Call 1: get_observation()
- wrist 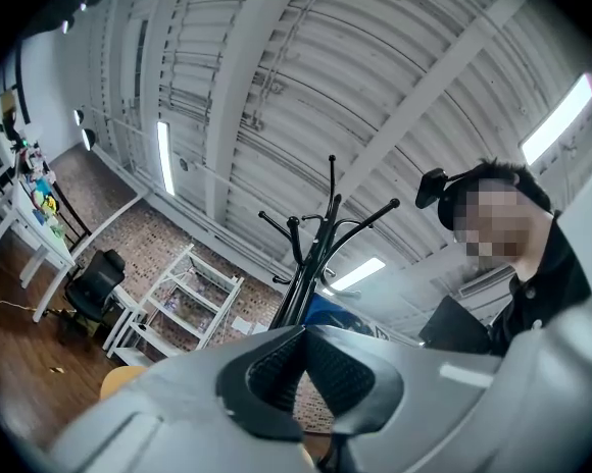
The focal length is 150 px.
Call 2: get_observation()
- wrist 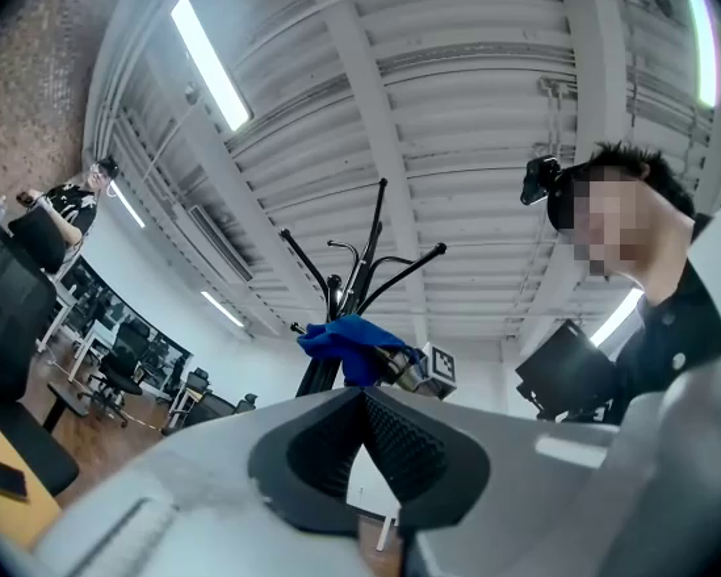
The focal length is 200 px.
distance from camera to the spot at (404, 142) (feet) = 4
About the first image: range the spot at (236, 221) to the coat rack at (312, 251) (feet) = 10
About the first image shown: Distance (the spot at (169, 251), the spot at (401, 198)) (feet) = 13
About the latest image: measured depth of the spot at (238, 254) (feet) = 9
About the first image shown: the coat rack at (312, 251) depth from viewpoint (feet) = 1
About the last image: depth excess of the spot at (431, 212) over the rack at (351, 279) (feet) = 4
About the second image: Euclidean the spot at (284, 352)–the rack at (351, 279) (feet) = 15
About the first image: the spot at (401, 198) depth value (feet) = 5
